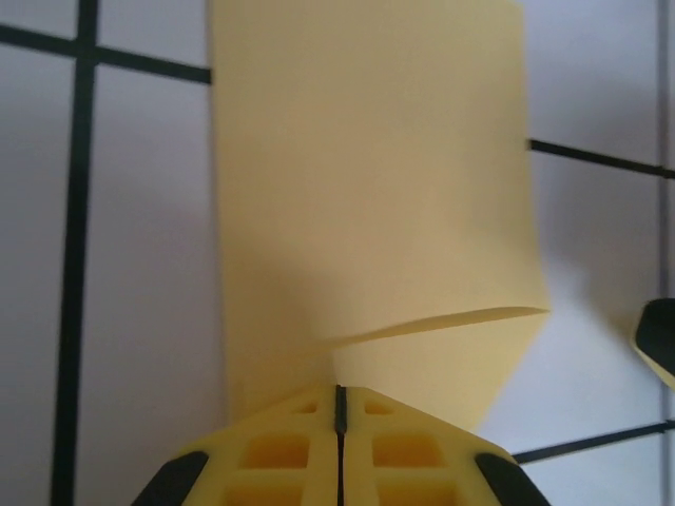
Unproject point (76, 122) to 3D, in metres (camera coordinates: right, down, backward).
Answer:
(-0.052, -0.027, -0.083)

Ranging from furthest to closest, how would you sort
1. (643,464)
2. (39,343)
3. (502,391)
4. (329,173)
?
1. (643,464)
2. (502,391)
3. (329,173)
4. (39,343)

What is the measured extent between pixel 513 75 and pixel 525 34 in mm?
16

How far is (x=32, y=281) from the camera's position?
79 millimetres

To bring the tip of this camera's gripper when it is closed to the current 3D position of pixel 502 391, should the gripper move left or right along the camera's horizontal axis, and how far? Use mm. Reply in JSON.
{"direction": "right", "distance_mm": 50}

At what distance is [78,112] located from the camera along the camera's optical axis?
0.273 feet

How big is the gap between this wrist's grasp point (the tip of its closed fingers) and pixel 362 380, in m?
0.01

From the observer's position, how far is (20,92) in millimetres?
79

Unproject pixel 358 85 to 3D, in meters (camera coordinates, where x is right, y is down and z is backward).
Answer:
(0.006, -0.045, -0.110)

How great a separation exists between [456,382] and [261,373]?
0.189 feet

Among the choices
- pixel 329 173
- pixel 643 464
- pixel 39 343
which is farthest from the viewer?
pixel 643 464

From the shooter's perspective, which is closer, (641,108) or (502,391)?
(502,391)

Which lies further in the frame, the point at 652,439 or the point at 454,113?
the point at 652,439

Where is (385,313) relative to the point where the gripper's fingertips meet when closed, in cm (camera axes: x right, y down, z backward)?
(1.2, -1.9, -1.7)

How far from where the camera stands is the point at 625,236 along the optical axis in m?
0.15

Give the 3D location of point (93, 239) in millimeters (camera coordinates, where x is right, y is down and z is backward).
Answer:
(-49, -3, -84)

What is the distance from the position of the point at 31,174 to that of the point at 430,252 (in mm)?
95

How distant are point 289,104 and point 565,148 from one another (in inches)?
3.90

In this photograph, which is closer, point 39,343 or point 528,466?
point 39,343

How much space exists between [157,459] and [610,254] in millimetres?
157

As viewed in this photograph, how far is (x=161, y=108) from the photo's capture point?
0.294 ft

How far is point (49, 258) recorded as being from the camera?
80 mm

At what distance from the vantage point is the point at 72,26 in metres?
0.08

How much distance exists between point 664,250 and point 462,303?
0.10 metres

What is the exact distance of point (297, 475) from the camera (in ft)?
0.19

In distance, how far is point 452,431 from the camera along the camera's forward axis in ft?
0.23

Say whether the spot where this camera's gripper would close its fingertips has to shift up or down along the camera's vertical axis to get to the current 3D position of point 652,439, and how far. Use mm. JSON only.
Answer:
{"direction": "down", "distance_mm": 36}
